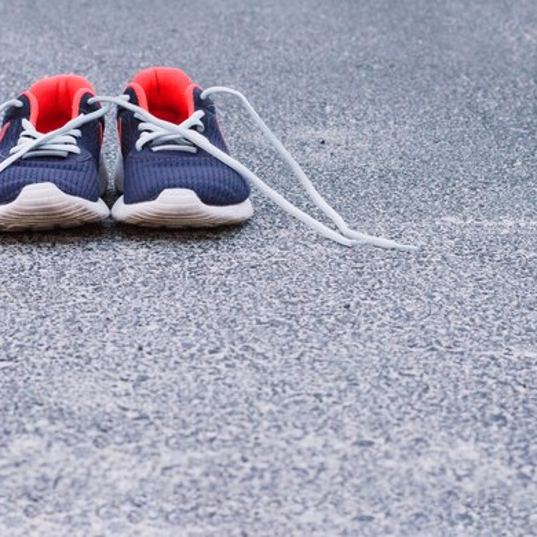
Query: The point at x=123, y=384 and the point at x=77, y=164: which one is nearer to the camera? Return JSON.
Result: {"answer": "point at x=123, y=384"}
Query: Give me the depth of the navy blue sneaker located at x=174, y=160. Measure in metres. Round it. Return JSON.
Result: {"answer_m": 1.3}
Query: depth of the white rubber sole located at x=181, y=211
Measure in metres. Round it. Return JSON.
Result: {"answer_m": 1.3}
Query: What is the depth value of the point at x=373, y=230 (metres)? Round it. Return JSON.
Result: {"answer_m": 1.4}
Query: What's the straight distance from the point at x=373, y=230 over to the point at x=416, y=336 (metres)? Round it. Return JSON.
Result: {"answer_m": 0.2}
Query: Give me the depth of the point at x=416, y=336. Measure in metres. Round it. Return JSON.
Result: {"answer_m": 1.2}
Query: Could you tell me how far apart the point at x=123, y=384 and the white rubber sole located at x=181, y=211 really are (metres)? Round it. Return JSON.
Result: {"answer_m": 0.2}
